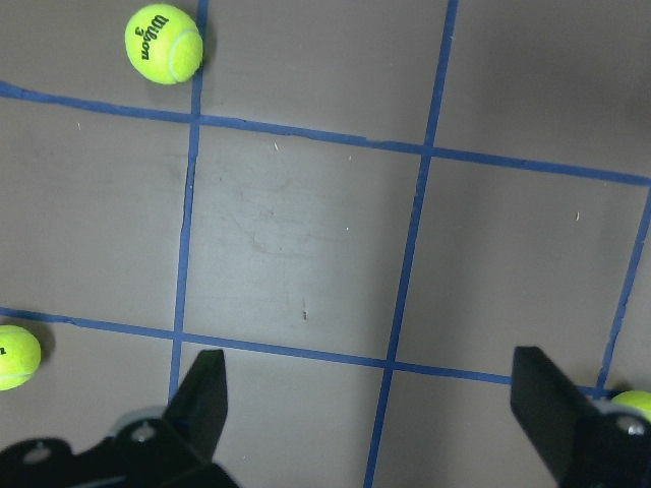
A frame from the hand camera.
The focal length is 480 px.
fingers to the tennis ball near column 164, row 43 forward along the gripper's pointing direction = 0.28 m.
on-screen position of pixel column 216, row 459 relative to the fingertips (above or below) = Below.
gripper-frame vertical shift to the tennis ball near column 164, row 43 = Up: 0.15 m.
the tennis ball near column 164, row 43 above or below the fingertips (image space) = Above.
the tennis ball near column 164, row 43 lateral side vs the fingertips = Left.
